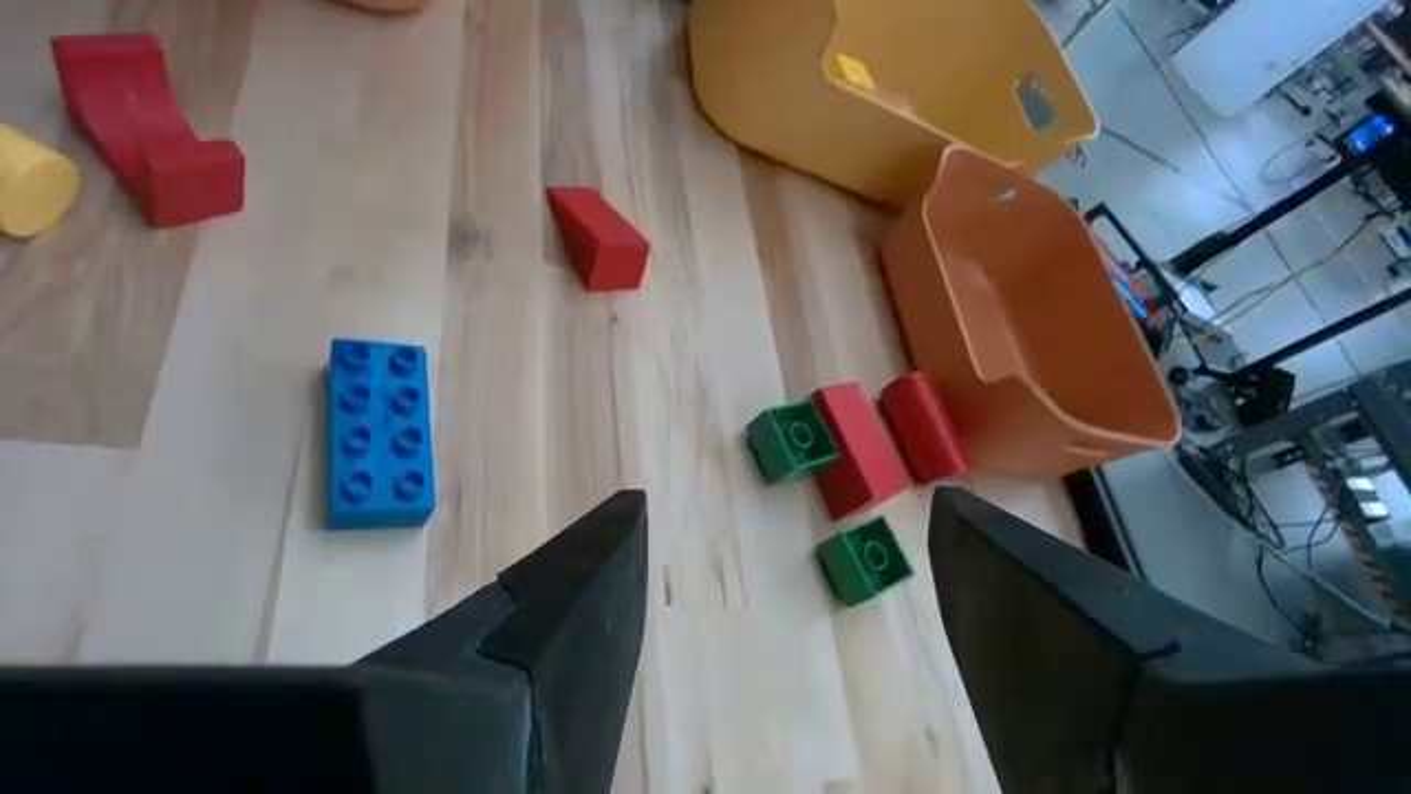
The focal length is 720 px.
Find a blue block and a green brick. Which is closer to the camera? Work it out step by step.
Blue block: at (380, 395), depth ≈ 24.7 cm
Green brick: at (865, 563), depth ≈ 32.6 cm
Comparison: 24.7 < 32.6
Closer: blue block
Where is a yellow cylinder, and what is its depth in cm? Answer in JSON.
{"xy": [36, 168], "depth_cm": 21.6}
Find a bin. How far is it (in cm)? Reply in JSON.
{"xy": [1021, 334], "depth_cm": 52.1}
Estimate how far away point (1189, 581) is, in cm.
223.1
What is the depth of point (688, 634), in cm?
28.6
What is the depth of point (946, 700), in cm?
33.8
